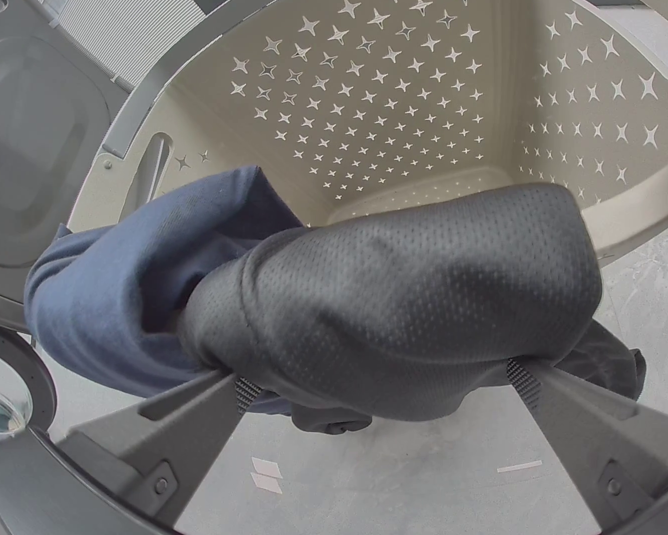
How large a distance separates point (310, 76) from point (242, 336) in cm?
26.3

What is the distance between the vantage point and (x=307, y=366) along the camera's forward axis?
6.4cm

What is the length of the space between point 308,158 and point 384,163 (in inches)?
4.45

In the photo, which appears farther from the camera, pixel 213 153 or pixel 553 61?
pixel 213 153

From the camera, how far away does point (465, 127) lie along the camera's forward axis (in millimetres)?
275

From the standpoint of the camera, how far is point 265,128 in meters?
0.286

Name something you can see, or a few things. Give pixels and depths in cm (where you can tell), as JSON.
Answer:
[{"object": "navy shirt", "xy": [121, 284]}, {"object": "black garment", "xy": [402, 293], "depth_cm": 5.3}]

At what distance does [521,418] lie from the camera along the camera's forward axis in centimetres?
25.8

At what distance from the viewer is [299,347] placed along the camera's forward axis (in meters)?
0.062

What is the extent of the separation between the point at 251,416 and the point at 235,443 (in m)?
0.081

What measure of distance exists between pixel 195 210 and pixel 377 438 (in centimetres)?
38.1

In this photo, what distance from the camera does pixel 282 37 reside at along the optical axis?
184 millimetres

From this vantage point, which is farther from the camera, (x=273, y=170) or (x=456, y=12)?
(x=273, y=170)

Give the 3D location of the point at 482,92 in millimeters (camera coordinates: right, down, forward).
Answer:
(161, -193, 218)

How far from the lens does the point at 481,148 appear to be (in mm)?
306

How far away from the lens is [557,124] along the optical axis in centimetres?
15.8

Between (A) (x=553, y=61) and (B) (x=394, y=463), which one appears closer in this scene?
(A) (x=553, y=61)

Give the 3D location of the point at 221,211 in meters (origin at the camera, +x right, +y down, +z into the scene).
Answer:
(-0.048, -0.022, 0.106)
